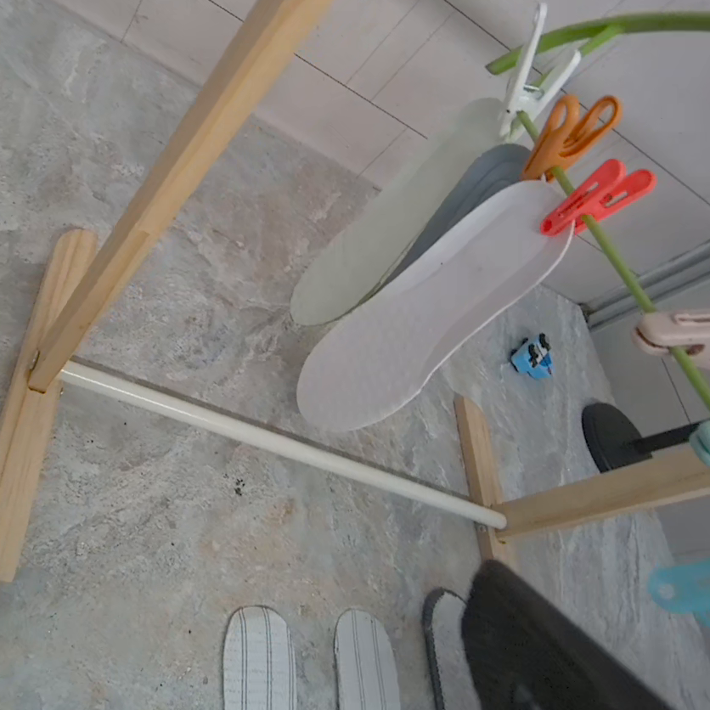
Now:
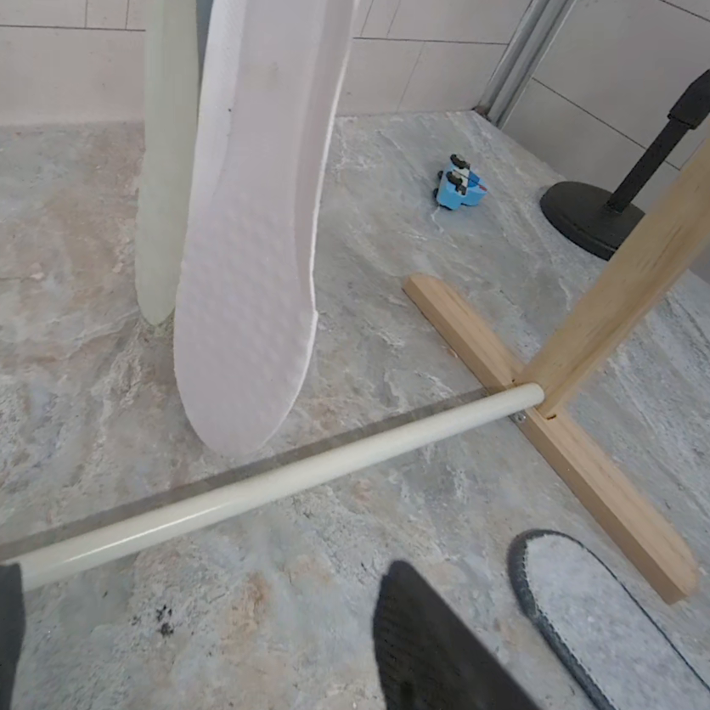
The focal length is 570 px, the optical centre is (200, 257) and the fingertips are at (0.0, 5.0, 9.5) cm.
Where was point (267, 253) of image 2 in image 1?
[412, 344]
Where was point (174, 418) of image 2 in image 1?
[284, 386]
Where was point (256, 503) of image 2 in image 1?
[310, 463]
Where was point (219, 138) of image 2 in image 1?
[425, 272]
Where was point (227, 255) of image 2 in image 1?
[387, 328]
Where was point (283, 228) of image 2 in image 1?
[430, 340]
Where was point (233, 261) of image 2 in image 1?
[388, 333]
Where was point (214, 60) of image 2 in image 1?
[449, 239]
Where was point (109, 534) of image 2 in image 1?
[232, 424]
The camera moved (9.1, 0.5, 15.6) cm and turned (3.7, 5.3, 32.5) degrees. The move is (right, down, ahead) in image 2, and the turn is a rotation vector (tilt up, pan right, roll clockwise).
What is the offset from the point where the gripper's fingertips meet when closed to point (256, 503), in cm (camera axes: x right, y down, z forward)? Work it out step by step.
Same point in image 1: (310, 463)
Lens distortion: small, but non-square pixels can throw off triangulation
Estimated depth ≈ 27.0 cm
Right of the camera ≈ 2.7 cm
Down from the camera ≈ 10.9 cm
From the fingertips = (right, down, depth) − fingertips = (2.7, 10.9, 27.0) − (0.0, 5.0, 9.5) = (2.7, 5.9, 17.5) cm
Between the fingers? no
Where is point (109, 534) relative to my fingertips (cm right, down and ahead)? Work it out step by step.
Same point in image 1: (232, 424)
Lens distortion: small
Without the rotation = (232, 424) rotated by (-3.7, -5.3, -32.5) degrees = (278, 432)
Shift in x = 278 − 109 = 169 px
Pixels from centre = 278 − 200 = 78 px
Depth = (focal length × move right − pixels from centre × move ahead) ÷ shift = (570 × 9.1 − 78 × 15.6) ÷ 169 = (5187 − 1216.8) ÷ 169 = 3970.2 ÷ 169 = 23.5 cm
Right of the camera ≈ -3.7 cm
Down from the camera ≈ 10.7 cm
From the fingertips = (right, down, depth) − fingertips = (-3.7, 10.7, 23.5) − (0.0, 5.0, 9.5) = (-3.7, 5.7, 14.0) cm
Between the fingers? no
